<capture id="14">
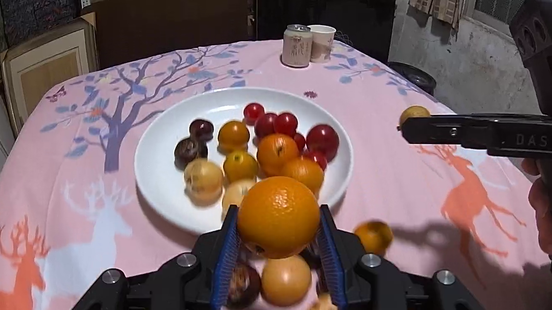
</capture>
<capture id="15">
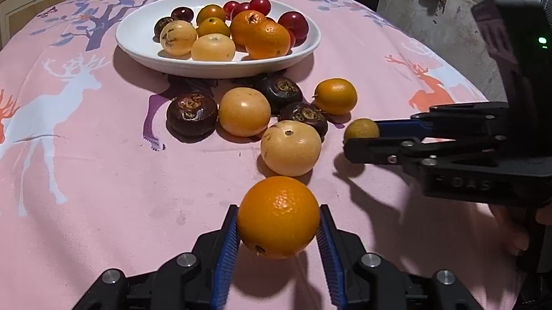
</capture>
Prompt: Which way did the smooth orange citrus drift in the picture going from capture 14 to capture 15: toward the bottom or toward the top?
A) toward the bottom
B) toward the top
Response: B

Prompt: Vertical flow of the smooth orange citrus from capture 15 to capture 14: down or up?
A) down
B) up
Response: A

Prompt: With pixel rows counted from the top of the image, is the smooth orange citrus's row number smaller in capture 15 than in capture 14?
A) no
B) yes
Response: B

